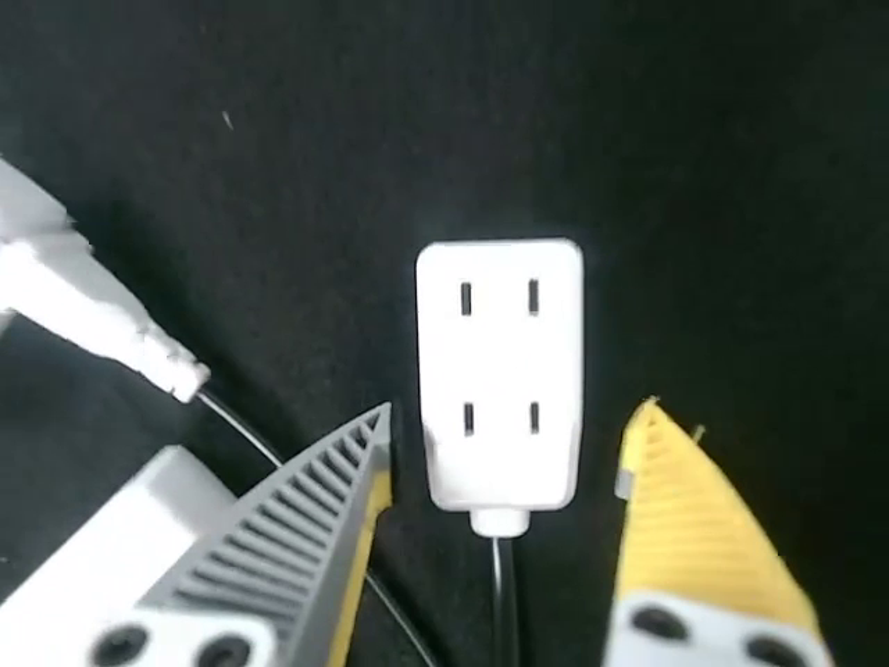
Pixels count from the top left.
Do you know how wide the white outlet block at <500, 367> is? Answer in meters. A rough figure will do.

Maybe 0.03 meters.

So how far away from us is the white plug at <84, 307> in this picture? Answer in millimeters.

Depth: 117 millimeters.

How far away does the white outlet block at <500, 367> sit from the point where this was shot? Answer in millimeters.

121 millimeters or so.

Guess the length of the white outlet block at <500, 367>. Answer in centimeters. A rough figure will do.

I make the white outlet block at <500, 367> about 6 centimeters.

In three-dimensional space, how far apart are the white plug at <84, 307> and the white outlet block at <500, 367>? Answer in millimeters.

~78 millimeters

